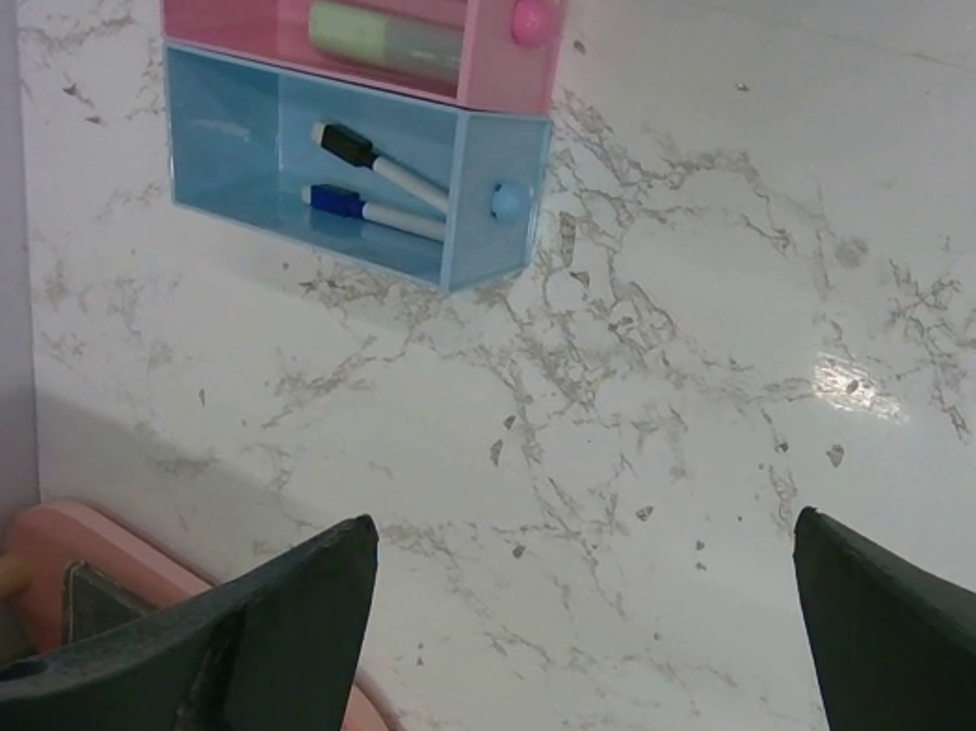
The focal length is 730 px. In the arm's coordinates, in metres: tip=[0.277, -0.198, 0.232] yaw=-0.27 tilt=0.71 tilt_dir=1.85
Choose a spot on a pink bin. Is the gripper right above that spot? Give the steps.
Pink bin: pixel (508, 23)
Where the gripper would land: (780, 351)
Error right in the image ≈ -0.106 m
Error up in the image ≈ 0.137 m
Image right, in the arm's axes = (cos(yaw), sin(yaw)) = (cos(-0.27), sin(-0.27)) = (0.964, -0.267)
Image up, in the arm's axes = (-sin(yaw), cos(yaw)) = (0.267, 0.964)
Move = error right * image right + error up * image up = -0.106 * (0.964, -0.267) + 0.137 * (0.267, 0.964) = (-0.066, 0.160) m
New position = tip + move = (0.277, -0.198) + (-0.066, 0.160) = (0.211, -0.038) m
Length of the move = sqrt((-0.066)^2 + 0.160^2) = 0.173 m
Lined up (within 0.02 m)? 0.173 >= 0.02, so no
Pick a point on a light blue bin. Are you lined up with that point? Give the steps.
Light blue bin: pixel (248, 157)
Where the gripper would land: (780, 351)
Error right in the image ≈ -0.281 m
Error up in the image ≈ 0.093 m
Image right, in the arm's axes = (cos(yaw), sin(yaw)) = (cos(-0.27), sin(-0.27)) = (0.964, -0.267)
Image up, in the arm's axes = (-sin(yaw), cos(yaw)) = (0.267, 0.964)
Move = error right * image right + error up * image up = -0.281 * (0.964, -0.267) + 0.093 * (0.267, 0.964) = (-0.246, 0.165) m
New position = tip + move = (0.277, -0.198) + (-0.246, 0.165) = (0.031, -0.033) m
Length of the move = sqrt((-0.246)^2 + 0.165^2) = 0.296 m
Lined up (within 0.02 m)? 0.296 >= 0.02, so no
